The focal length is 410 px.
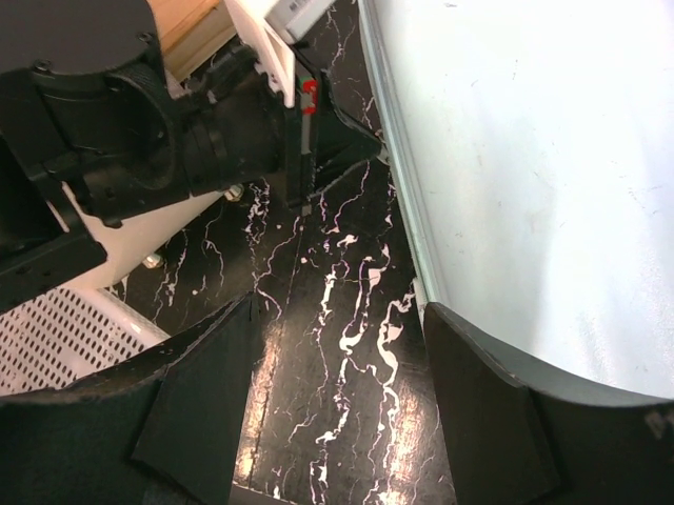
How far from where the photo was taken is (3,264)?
186mm

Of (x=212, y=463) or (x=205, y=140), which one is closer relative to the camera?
(x=212, y=463)

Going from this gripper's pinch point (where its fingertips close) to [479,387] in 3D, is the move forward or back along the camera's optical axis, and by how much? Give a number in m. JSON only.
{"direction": "back", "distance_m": 0.060}

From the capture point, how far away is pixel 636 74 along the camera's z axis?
0.18 meters

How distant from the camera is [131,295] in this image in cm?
49.7

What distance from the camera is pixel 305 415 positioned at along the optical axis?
44.1 centimetres

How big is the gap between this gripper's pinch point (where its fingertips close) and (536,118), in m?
0.13

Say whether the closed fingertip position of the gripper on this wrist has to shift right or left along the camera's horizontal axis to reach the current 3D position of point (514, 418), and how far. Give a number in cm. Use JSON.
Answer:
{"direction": "right", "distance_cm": 3.2}

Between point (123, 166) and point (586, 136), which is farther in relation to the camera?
point (123, 166)

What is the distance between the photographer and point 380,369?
43.0 cm

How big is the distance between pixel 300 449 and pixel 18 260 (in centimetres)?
34.0

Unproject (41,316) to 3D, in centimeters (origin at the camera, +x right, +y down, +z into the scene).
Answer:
(-38.1, 7.5, 51.9)

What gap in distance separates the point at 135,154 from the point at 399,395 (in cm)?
33.6

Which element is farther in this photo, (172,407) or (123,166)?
(123,166)

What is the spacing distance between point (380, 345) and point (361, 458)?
0.12 m

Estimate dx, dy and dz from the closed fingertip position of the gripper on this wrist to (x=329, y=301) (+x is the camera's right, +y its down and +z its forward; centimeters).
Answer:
(-1.1, 2.9, 29.9)

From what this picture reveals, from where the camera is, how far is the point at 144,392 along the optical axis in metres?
0.07

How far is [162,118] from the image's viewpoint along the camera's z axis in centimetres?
18.6

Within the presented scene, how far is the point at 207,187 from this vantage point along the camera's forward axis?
23.9cm

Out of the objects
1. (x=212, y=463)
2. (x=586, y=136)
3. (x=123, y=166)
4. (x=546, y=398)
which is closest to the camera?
(x=546, y=398)

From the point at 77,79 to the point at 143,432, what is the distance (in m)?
0.14

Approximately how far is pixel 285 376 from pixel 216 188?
0.875 feet

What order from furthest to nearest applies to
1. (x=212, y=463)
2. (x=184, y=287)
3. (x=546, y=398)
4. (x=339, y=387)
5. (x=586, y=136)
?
(x=184, y=287)
(x=339, y=387)
(x=586, y=136)
(x=212, y=463)
(x=546, y=398)

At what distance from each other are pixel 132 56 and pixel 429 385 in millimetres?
376

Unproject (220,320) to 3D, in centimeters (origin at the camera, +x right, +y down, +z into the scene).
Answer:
(-3.5, 1.8, 11.9)

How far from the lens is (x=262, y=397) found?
45.3 centimetres

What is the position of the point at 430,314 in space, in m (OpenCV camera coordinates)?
(0.030, 0.019, 0.139)
